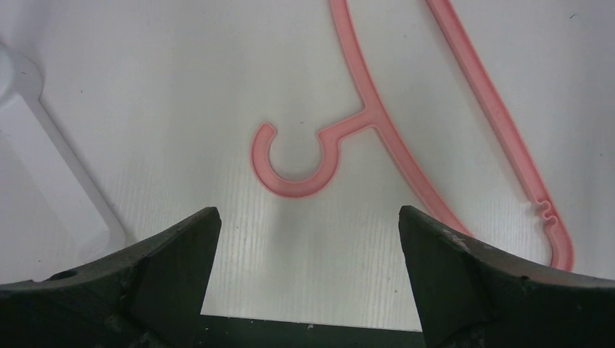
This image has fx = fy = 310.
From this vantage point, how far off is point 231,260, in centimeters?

Estimated at 27.3 centimeters.

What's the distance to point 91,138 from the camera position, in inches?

Point 91,138 sits about 10.9 inches away.

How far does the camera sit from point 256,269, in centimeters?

It's roughly 27.3 centimeters from the lens.

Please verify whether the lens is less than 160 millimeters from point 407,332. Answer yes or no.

No.

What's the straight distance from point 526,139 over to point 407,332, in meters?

My estimate is 0.208 meters.

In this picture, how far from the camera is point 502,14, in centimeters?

Roughly 29.9 centimeters from the viewpoint.

